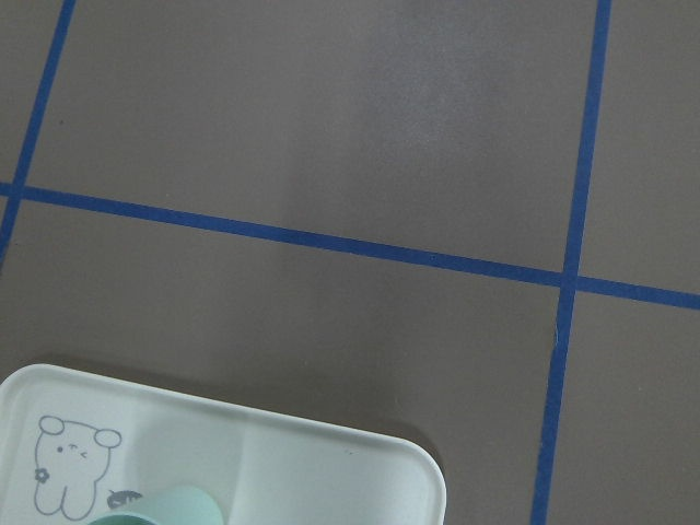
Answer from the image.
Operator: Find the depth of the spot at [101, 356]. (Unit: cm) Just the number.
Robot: 35.2
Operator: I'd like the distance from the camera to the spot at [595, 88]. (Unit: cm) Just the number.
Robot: 35.7
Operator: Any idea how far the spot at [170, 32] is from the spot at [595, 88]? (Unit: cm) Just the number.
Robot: 31.5
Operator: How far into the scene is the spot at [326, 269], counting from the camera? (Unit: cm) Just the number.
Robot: 35.2
